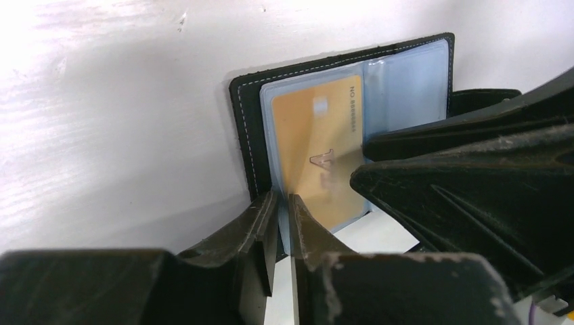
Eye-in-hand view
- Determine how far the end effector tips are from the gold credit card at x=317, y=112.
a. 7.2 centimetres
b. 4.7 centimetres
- b
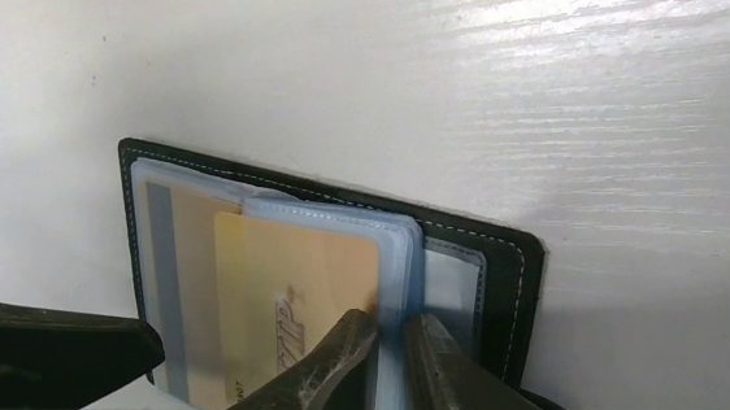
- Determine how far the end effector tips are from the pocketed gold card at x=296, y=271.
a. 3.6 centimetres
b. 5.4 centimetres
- a
